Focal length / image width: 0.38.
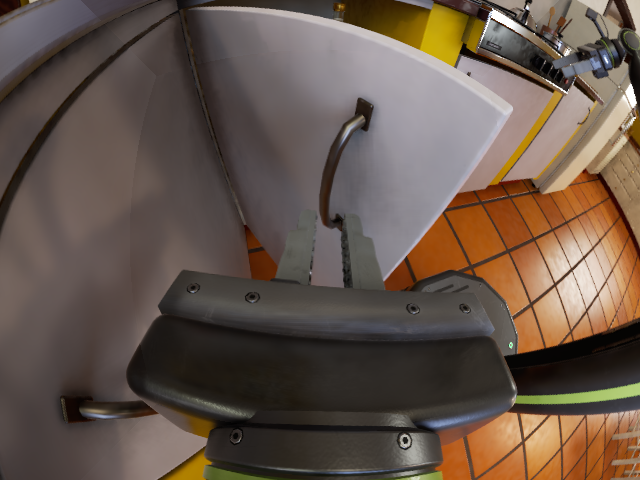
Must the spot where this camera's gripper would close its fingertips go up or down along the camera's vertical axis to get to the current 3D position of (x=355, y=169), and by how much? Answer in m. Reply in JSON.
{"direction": "up", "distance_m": 0.042}

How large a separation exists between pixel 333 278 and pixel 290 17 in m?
0.328

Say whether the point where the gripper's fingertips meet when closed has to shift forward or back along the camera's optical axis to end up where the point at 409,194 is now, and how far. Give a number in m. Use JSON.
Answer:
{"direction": "back", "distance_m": 0.021}

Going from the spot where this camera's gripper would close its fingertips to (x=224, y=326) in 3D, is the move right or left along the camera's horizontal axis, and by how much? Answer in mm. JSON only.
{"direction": "left", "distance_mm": 33}

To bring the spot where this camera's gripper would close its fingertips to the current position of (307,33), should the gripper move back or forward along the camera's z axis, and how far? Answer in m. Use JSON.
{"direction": "back", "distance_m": 0.045}

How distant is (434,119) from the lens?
0.098 m

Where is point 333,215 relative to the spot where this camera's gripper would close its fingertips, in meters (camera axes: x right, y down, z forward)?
(0.007, -0.015, 0.082)

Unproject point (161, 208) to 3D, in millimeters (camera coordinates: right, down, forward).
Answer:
(-150, -30, 194)

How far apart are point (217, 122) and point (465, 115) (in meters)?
0.452

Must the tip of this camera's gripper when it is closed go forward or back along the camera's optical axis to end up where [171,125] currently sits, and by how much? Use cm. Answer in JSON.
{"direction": "forward", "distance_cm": 6.8}

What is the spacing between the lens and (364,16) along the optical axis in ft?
1.720

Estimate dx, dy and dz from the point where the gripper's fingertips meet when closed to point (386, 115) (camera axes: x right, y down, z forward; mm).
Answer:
(31, -59, -44)

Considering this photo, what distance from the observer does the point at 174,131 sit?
242 mm

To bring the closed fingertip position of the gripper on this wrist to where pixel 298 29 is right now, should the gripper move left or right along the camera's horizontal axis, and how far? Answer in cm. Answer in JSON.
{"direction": "left", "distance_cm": 2.1}

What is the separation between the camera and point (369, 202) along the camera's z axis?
0.183 m

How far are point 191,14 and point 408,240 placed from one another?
1.410ft

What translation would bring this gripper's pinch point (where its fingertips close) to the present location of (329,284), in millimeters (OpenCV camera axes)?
(10, 85, 236)

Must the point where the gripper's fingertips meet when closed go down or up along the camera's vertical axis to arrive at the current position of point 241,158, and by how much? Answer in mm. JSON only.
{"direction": "up", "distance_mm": 136}

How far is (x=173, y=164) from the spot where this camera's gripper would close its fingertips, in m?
0.205

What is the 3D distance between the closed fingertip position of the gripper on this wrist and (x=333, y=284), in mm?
233
